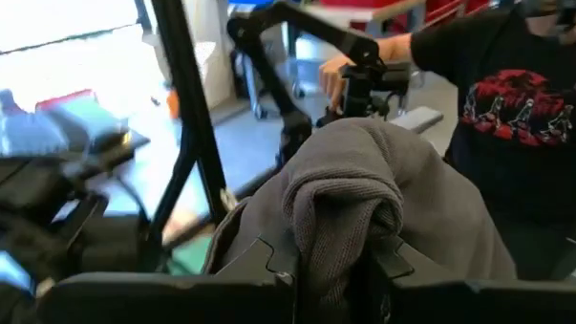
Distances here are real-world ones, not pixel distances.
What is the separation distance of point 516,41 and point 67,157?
807 millimetres

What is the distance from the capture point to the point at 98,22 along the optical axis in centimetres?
235.3

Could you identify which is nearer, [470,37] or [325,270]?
[325,270]

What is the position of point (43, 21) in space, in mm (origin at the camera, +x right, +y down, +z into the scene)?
(-1722, -989, 2132)

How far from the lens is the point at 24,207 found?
0.865ft

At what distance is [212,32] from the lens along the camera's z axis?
120.13 inches

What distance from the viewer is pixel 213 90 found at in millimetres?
3328

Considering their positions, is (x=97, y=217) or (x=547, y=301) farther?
(x=97, y=217)

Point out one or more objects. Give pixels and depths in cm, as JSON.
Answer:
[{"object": "black printed shirt", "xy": [515, 102], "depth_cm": 65.6}, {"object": "grey cloth", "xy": [358, 199], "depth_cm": 7.9}]

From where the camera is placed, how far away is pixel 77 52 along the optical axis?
233.4 cm

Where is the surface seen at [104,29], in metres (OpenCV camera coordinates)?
(-1.444, -1.045, 2.393)

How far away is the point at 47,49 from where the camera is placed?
7.236 feet

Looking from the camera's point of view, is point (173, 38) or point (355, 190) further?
point (173, 38)

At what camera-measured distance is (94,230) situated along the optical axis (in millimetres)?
300

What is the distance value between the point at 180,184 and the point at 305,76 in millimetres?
2584

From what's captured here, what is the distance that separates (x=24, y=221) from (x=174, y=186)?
0.821 feet

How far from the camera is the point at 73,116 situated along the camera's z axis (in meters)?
1.025

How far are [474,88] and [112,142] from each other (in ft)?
3.147
